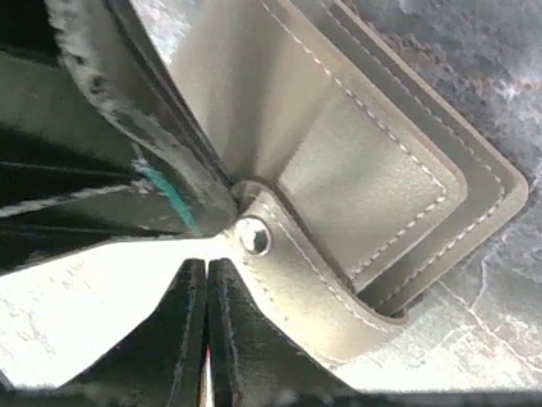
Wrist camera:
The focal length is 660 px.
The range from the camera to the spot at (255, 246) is 15 cm.
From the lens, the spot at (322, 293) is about 15 cm away.
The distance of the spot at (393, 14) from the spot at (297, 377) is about 9 cm.
